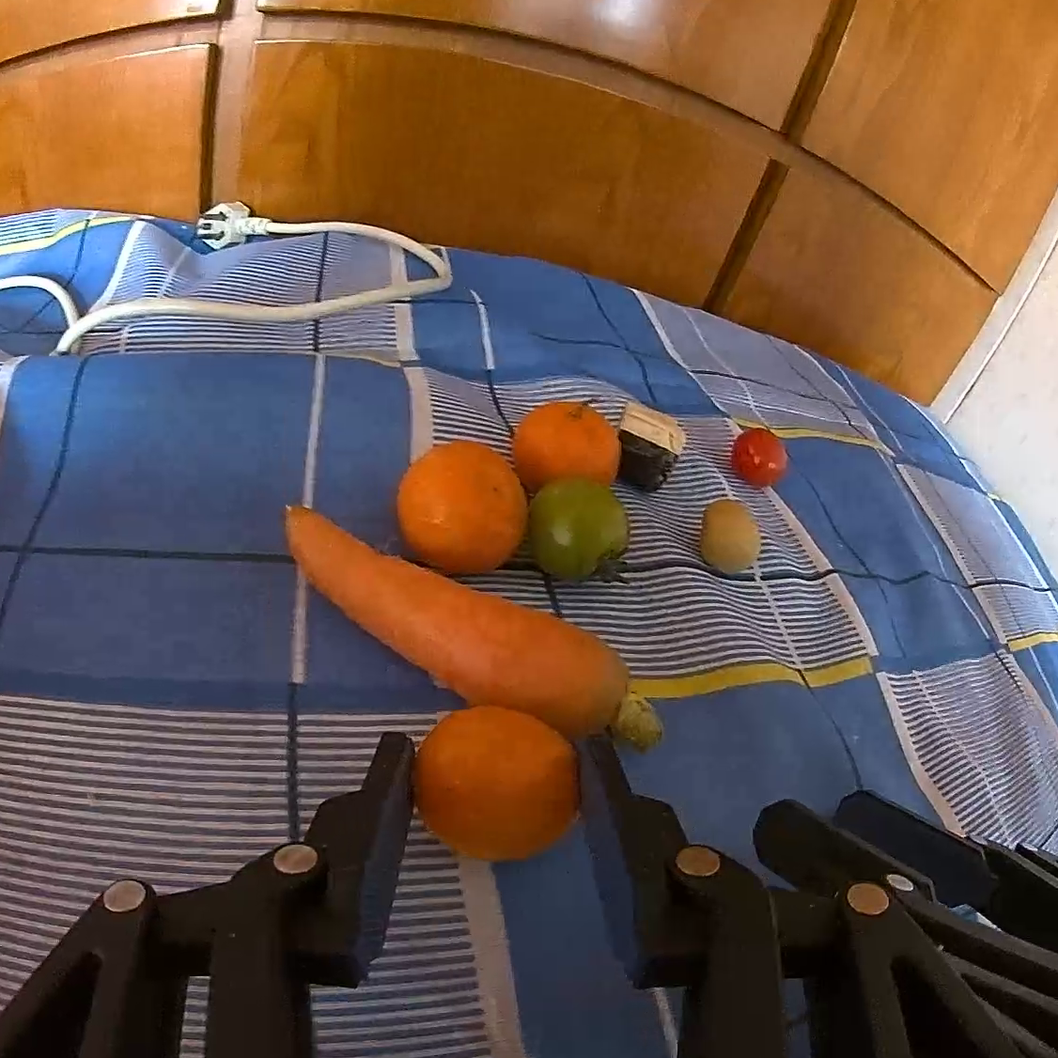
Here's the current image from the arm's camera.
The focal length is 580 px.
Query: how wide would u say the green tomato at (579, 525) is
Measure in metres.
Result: about 0.03m
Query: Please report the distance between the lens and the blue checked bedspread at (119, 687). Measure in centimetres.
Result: about 12cm
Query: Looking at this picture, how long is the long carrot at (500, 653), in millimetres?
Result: about 89mm
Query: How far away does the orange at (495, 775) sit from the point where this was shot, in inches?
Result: about 4in
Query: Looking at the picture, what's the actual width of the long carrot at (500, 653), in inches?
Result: about 1in
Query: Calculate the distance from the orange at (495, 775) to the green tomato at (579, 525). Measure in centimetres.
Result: about 9cm
